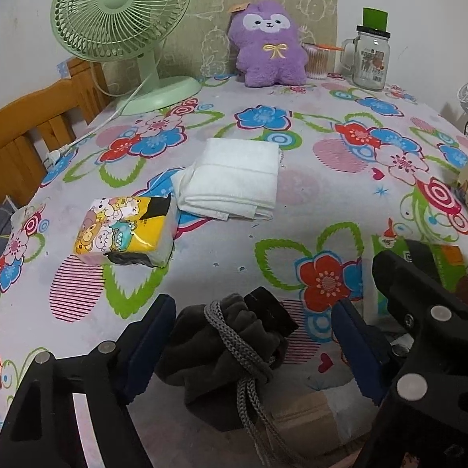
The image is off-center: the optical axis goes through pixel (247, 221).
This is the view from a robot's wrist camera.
Operator: Give the purple plush's coordinates in the camera frame, in cm, with axes x right, y down, z forward.
Robot: [3.0, -33.7, 34.9]
Operator: How many cm is the dark grey drawstring pouch from the camera along each axis? The axes are x right, y down, z forward; give signed x, y, z.
Robot: [-1.1, 5.0, 9.0]
Operator: Find the cotton swab jar in the camera frame (x right, y down, z forward) and report its coordinates in cm.
Robot: [13.8, -36.4, 41.1]
Operator: Where would the yellow cartoon tissue pack be in the camera's coordinate system (x right, y down, z forward)? Give x, y, z in cm.
Robot: [-8.2, -0.2, 14.7]
